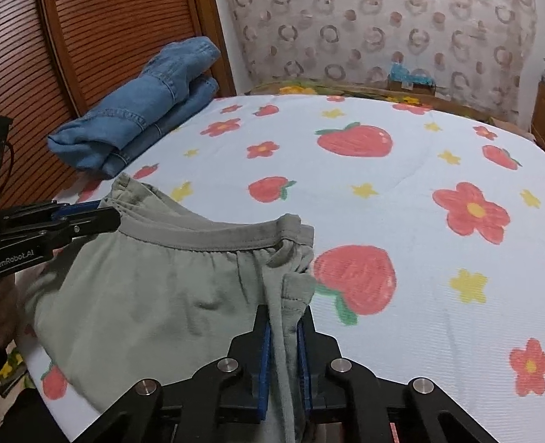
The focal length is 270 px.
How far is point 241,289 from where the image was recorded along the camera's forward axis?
0.488ft

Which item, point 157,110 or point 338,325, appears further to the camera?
point 157,110

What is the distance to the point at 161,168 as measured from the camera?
0.954ft

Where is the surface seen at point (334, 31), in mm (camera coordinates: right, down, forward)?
(411, -1320, 1563)

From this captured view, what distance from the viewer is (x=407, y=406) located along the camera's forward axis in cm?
5.8

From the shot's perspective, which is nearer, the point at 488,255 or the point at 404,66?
the point at 488,255

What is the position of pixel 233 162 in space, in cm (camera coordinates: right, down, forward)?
(-3.7, -5.8, 26.8)

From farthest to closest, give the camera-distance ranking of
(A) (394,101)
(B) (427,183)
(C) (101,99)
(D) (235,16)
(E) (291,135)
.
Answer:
(D) (235,16) > (A) (394,101) > (C) (101,99) > (E) (291,135) > (B) (427,183)

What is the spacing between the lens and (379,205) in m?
0.19

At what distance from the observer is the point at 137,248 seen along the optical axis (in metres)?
0.18

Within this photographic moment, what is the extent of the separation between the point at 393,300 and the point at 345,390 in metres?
0.08

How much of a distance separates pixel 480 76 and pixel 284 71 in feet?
4.68

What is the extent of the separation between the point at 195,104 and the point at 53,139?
0.22 meters

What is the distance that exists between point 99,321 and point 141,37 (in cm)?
104.3

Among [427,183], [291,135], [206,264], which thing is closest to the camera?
[206,264]

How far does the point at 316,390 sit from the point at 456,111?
4.366ft

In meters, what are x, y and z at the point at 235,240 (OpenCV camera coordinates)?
(-0.022, 0.012, 0.167)

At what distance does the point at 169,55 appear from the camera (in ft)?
1.24

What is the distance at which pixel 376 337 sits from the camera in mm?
123

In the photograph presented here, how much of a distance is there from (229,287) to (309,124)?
0.733 ft

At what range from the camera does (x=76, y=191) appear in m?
0.33

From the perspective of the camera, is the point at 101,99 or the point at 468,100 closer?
the point at 101,99

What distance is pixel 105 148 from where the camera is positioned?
304 mm
